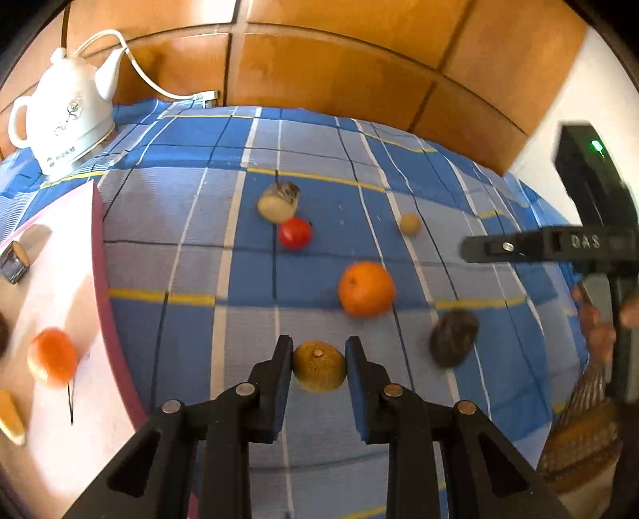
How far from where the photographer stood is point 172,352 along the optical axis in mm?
128

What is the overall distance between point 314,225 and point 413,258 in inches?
3.96

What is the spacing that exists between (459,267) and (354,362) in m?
0.209

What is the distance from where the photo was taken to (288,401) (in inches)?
5.20

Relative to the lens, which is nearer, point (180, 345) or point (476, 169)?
point (180, 345)

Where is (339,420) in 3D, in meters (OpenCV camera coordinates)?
(0.014, 0.087, 0.132)

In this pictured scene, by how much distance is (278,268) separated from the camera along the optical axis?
0.184 metres

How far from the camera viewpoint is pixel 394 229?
0.800 feet

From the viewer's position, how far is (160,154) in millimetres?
220

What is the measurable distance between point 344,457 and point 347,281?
0.114m

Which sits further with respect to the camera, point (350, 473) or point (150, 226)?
point (150, 226)

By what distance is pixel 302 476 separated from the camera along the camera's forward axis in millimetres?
107

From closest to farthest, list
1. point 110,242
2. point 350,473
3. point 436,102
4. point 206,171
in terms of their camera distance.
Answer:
point 350,473 < point 110,242 < point 206,171 < point 436,102

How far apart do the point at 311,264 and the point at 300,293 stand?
0.029 m

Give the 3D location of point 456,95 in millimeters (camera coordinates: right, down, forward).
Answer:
(297, -390, 350)

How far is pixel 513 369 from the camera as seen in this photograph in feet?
0.593

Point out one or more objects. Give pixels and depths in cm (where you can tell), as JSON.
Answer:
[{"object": "blue plaid cloth", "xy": [224, 255], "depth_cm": 17.7}, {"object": "brownish-green round fruit", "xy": [318, 366], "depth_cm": 10.6}, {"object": "orange fruit", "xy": [53, 358]}]

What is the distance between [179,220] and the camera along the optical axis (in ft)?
0.599
